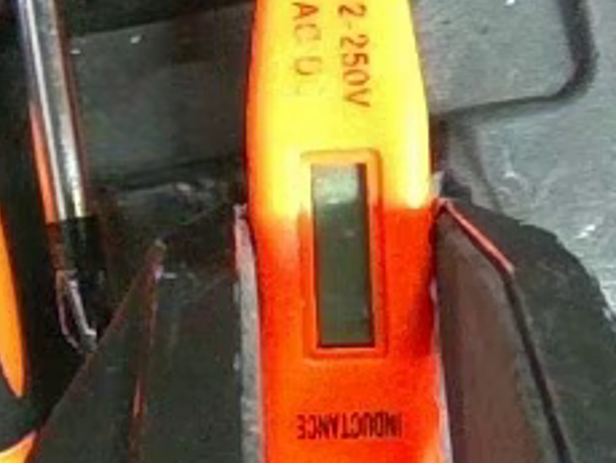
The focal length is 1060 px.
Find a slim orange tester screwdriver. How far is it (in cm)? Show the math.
Pixel: (338, 116)
Opposite edges: (247, 141), (426, 134)
Span in pixels = sqrt((426 - 247)^2 + (141 - 134)^2) = 179 px
Real span: about 1.6 cm
Depth = focal length * real span / span in pixels = 1060 * 1.6 / 179 = 9.5 cm
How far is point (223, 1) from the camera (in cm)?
11.8
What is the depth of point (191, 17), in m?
0.119
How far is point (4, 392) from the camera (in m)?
0.103
